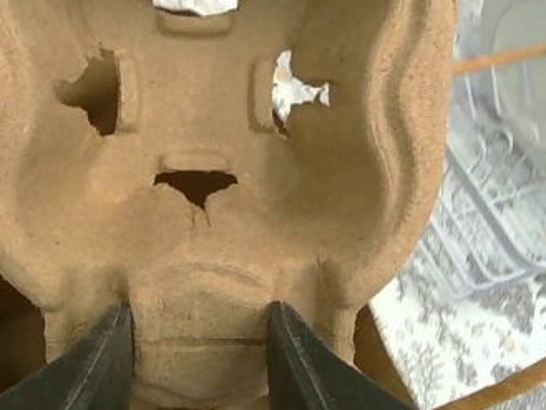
* **camera-nearest of the spot at [251, 12] and the spot at [42, 374]:** spot at [42, 374]
* **camera-nearest of the spot at [478, 379] and the spot at [112, 314]:** spot at [112, 314]
* **the spot at [112, 314] distance from the spot at [327, 14] (centimetres):** 8.5
* **the spot at [367, 170] camera distance (centimetres):** 14.6
